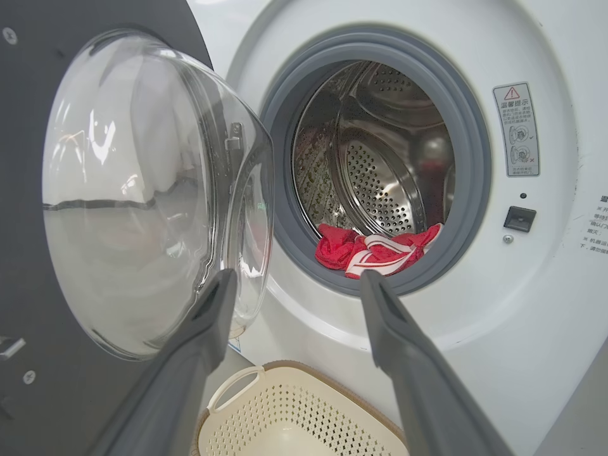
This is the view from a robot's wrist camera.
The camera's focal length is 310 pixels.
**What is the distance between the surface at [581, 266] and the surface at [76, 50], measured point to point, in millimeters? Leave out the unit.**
407

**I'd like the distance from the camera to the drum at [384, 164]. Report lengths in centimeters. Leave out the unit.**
77.1

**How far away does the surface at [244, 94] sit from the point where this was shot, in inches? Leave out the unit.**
19.0

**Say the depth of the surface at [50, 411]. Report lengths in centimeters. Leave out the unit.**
15.9

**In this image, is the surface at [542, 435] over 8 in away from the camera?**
yes

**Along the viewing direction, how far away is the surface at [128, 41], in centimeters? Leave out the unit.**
22.2

